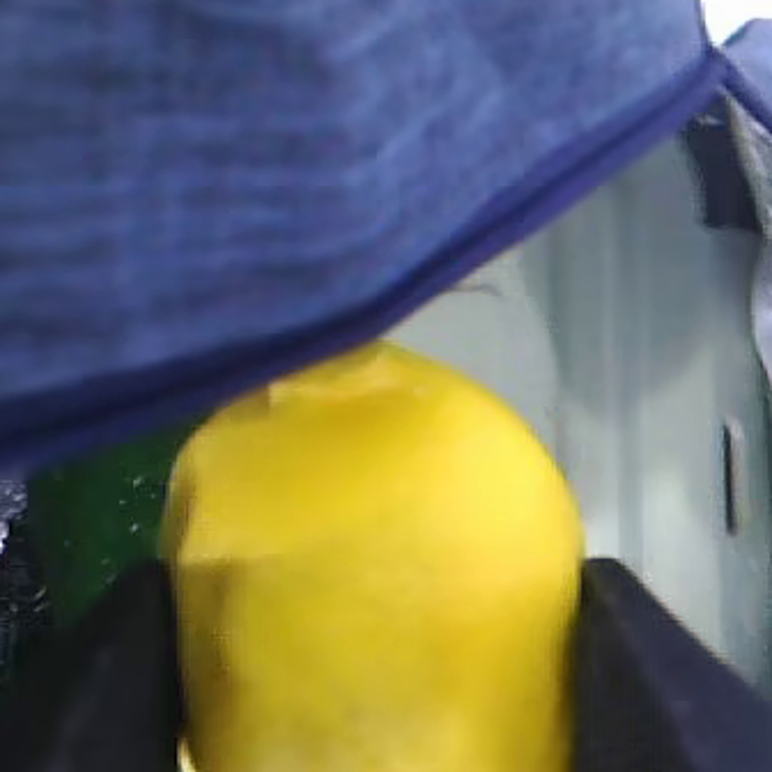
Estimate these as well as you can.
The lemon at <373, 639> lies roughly 2 cm from the fingertips.
